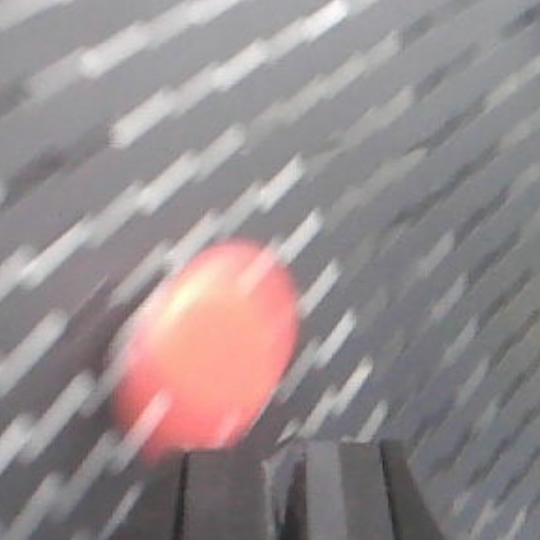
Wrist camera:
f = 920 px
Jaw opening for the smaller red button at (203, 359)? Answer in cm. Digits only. 3.7
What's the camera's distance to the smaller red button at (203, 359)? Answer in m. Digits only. 0.207
